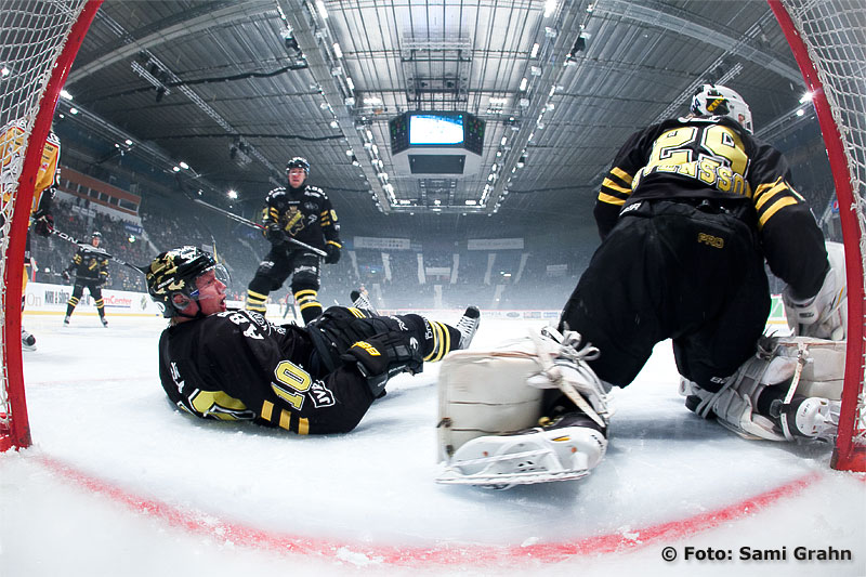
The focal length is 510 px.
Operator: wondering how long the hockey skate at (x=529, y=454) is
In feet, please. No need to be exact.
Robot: 1ft
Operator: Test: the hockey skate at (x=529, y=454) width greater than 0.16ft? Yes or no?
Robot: yes
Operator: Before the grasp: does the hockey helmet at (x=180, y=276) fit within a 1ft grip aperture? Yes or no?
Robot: yes
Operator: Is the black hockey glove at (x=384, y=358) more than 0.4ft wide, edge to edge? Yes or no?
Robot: yes
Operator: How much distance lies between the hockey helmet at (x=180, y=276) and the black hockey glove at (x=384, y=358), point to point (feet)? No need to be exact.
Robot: 2ft
